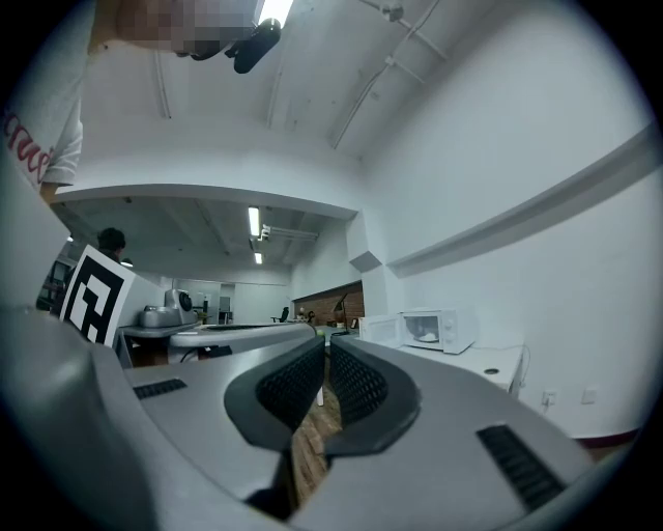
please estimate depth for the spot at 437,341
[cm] Maybe 81.0 centimeters.
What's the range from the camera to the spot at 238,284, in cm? Roughly 574.2 centimeters.
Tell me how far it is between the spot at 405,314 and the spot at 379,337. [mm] Around 253 millimeters.
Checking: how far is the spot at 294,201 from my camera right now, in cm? Roughly 154.4 centimeters from the viewpoint.
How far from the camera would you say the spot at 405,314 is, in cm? Depth: 103.1 centimeters.
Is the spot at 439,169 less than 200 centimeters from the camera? yep
